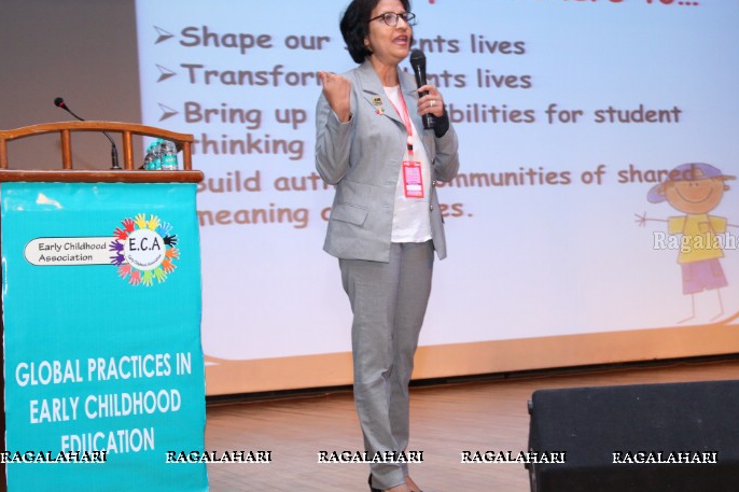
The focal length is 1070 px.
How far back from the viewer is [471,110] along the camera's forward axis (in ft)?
20.6

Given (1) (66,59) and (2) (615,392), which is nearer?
(2) (615,392)

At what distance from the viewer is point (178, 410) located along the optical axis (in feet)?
8.75

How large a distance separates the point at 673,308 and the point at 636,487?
5.03 meters

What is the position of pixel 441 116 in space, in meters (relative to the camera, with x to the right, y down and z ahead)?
(0.17, -0.31, 2.58)

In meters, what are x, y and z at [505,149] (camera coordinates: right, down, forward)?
(0.82, -0.58, 6.39)

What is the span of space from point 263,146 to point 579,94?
2071 mm

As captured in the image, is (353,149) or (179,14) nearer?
(353,149)

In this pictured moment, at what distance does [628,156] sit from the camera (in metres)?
6.72

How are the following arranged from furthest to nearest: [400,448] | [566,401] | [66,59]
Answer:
[66,59] > [400,448] > [566,401]

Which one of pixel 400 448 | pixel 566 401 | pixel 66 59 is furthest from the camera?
pixel 66 59

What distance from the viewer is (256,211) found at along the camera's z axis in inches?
229

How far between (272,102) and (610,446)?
13.6 ft

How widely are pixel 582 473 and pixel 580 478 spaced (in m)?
0.02

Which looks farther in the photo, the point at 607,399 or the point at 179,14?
the point at 179,14

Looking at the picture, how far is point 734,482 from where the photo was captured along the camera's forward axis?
2045 millimetres

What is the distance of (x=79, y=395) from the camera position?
8.39 ft

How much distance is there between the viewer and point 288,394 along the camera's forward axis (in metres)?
6.11

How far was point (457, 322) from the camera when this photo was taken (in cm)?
632

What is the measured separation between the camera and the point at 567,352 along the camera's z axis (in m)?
6.65

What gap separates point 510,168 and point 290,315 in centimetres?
161

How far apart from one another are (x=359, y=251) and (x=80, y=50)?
3.73 meters

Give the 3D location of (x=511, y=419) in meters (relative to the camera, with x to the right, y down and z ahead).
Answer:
(0.60, 0.73, 4.54)
